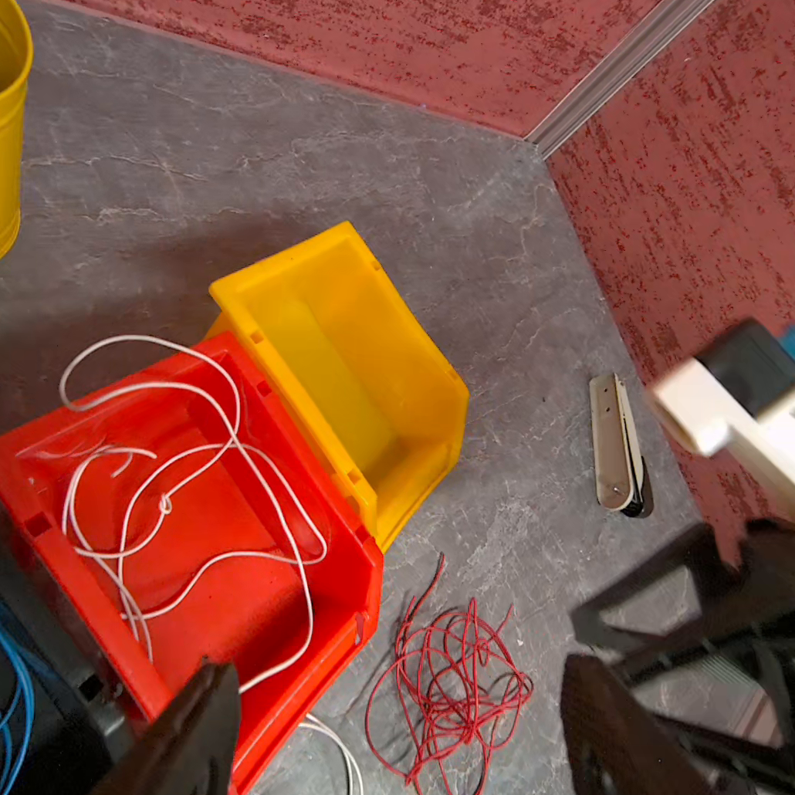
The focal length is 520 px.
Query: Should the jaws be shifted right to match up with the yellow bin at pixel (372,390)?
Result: No
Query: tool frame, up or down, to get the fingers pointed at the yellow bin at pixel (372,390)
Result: Down
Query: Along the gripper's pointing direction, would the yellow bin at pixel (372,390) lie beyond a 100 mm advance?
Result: Yes
